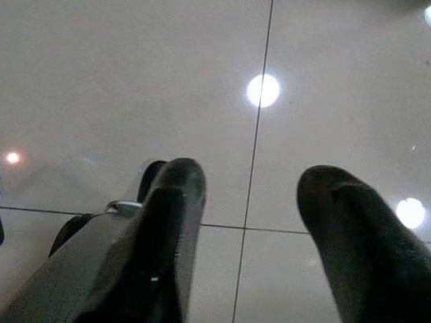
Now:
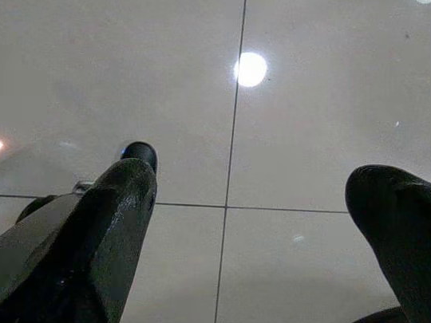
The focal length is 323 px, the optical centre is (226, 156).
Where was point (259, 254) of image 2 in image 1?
[277, 277]
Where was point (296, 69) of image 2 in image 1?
[317, 93]
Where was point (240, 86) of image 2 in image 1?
[262, 109]
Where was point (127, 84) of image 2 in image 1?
[152, 104]
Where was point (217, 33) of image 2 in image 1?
[241, 57]
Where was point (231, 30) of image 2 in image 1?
[255, 54]
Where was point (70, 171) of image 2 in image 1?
[93, 188]
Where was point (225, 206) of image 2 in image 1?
[244, 228]
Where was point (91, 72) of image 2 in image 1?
[118, 91]
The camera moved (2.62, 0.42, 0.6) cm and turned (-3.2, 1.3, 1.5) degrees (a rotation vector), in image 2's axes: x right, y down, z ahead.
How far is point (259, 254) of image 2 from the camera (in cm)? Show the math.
Same point in image 1: (277, 277)
Lens distortion: small
Corrected for the turn = (277, 277) rotated by (3.2, -1.3, -1.5) degrees = (271, 255)
Parallax in x = 271 − 259 = 12 px
Pixels from centre = 271 − 226 = 45 px
Depth = (focal length × move right − pixels from centre × move ahead) / parallax = (323 × 2.62 − 45 × 0.6) / 12 = (846.26 − 27) / 12 = 819.26 / 12 = 68.3 cm
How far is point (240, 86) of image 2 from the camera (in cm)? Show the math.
Same point in image 1: (262, 109)
Lens distortion: small
Corrected for the turn = (262, 109) rotated by (3.2, -1.3, -1.5) degrees = (253, 90)
Parallax in x = 253 − 240 = 13 px
Pixels from centre = 253 − 226 = 27 px
Depth = (focal length × move right − pixels from centre × move ahead) / parallax = (323 × 2.62 − 27 × 0.6) / 13 = (846.26 − 16.2) / 13 = 830.06 / 13 = 63.9 cm
